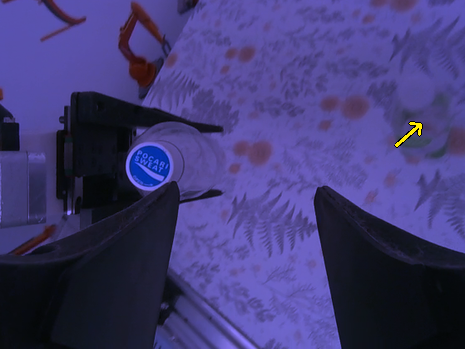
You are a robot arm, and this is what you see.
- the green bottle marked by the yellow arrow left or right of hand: right
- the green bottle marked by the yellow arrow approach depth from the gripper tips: 15.4 cm
